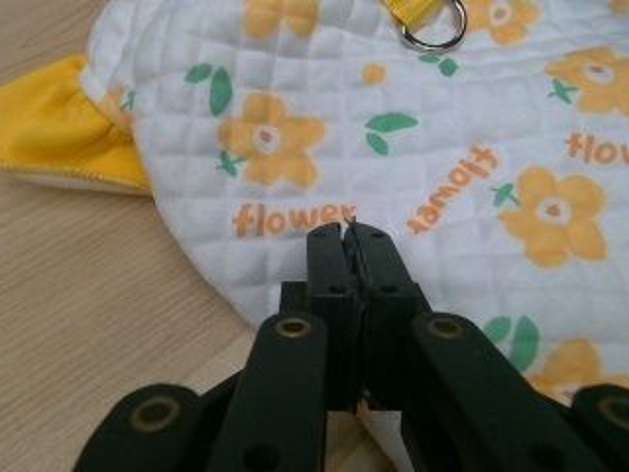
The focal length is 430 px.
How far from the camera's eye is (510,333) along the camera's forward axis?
3.87 inches

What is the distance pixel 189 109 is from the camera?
115mm

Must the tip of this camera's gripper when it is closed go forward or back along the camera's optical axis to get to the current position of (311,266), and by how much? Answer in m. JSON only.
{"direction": "back", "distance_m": 0.033}

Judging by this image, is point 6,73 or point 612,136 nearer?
point 612,136

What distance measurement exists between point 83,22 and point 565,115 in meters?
0.178

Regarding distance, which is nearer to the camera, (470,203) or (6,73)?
(470,203)

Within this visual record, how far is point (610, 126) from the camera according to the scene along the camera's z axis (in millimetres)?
115

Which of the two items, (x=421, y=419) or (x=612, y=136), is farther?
(x=612, y=136)

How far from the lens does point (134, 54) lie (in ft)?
0.404

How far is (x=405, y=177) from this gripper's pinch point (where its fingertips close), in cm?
3.0

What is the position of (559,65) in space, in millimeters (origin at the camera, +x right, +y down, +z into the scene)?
(71, -49, 125)

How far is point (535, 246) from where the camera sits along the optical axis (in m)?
0.105

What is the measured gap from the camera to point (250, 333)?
110 mm

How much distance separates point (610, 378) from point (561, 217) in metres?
0.039

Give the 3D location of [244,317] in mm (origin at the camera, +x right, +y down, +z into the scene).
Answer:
(-18, 21, 110)

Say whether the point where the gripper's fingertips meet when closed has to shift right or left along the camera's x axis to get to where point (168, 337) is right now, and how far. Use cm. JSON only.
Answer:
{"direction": "left", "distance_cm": 4.4}

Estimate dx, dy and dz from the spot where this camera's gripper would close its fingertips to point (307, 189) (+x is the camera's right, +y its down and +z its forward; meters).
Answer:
(-0.008, -0.020, 0.002)

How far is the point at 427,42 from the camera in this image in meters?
0.139

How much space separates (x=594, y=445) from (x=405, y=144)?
0.278 feet

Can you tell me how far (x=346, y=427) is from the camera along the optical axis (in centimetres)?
9.4

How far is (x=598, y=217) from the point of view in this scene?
10.9 cm

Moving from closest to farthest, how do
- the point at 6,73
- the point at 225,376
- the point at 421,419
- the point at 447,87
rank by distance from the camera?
the point at 421,419
the point at 225,376
the point at 447,87
the point at 6,73

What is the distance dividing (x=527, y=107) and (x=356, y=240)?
0.070 meters

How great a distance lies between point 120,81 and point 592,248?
0.136 m

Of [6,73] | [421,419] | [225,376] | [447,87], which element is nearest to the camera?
[421,419]

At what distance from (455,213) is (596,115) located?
48 millimetres

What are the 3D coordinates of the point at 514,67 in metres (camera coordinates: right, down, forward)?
(0.060, -0.050, 0.129)
